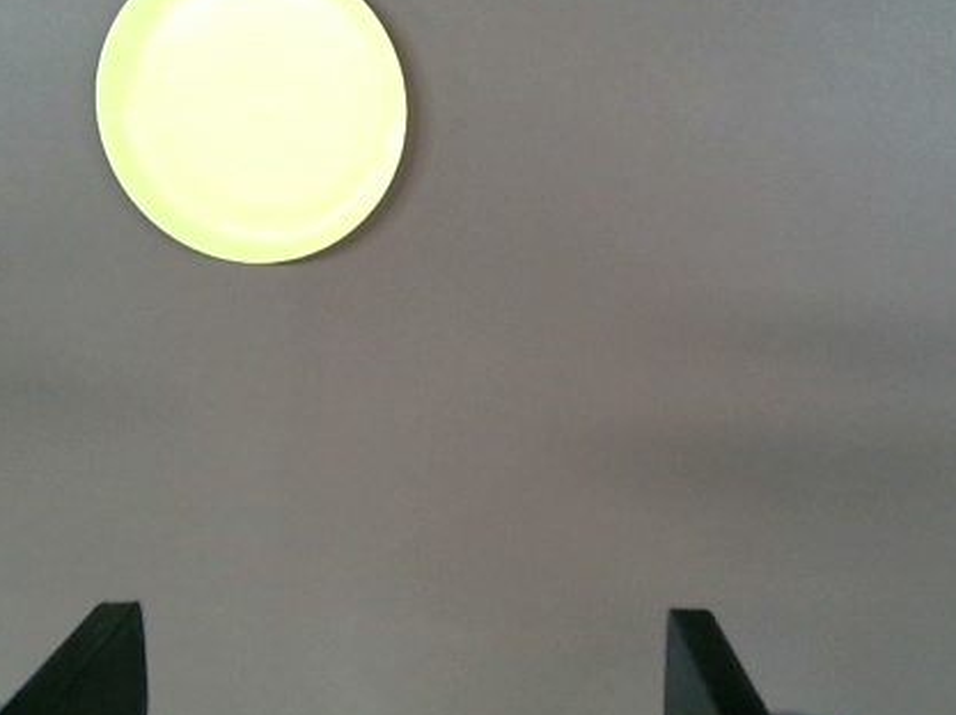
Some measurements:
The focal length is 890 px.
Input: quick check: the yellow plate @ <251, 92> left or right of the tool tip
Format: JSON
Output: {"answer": "left"}
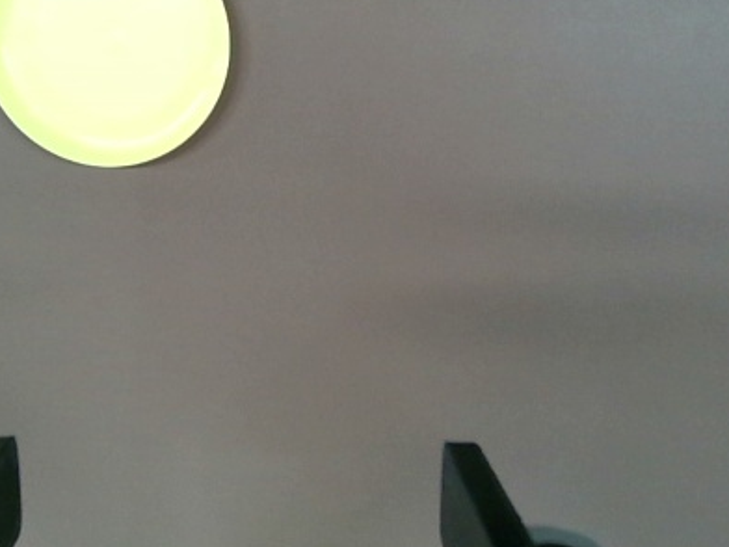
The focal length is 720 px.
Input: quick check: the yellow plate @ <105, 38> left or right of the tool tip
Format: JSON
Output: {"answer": "left"}
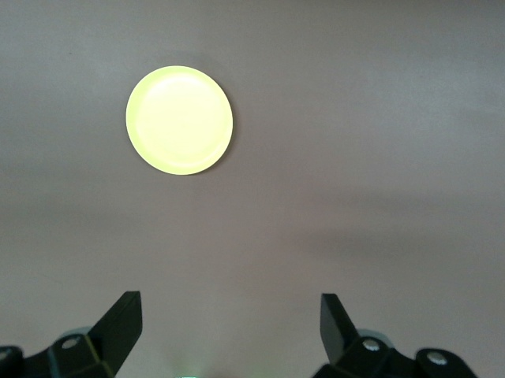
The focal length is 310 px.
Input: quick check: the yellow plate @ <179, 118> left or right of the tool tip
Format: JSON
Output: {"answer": "left"}
